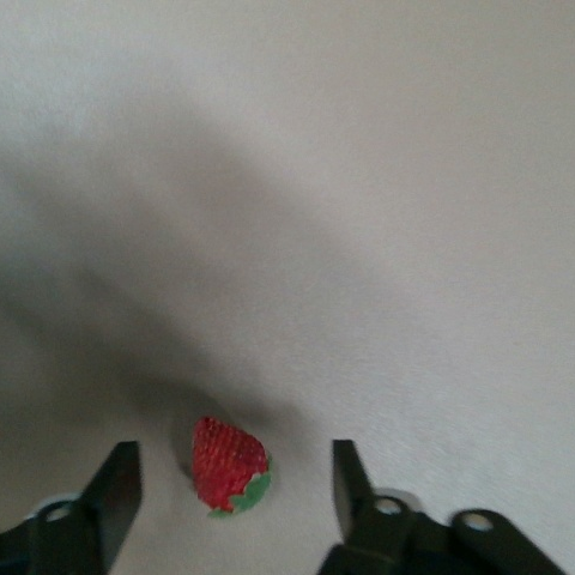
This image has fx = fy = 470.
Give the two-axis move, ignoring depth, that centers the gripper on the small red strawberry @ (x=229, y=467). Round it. 0.00 m to the left and 0.01 m down, roughly.
